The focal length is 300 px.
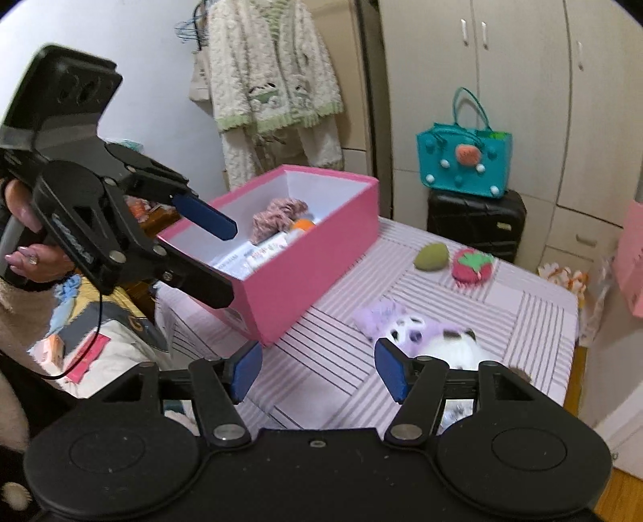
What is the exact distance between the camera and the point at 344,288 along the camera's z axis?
1.347 ft

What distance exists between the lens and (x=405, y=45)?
0.788 meters

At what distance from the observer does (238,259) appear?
48.7 centimetres

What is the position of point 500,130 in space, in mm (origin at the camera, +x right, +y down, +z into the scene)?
(636, -512, 801)

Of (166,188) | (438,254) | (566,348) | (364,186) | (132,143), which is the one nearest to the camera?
(166,188)

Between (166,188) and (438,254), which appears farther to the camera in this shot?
(438,254)

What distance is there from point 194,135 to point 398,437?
1.685 m

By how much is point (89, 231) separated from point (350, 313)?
31.6 centimetres

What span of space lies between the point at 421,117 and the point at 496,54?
0.392 meters

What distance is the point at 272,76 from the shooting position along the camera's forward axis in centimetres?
89.7

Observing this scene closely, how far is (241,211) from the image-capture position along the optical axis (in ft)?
1.601

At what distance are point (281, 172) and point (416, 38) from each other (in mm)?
792

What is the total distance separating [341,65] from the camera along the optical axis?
41.48 inches

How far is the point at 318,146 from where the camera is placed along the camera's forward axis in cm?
128.5

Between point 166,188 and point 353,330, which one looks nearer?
point 166,188

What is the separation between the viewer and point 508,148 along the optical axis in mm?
741

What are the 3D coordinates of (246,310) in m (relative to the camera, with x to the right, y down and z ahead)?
(-0.075, 0.034, 0.307)
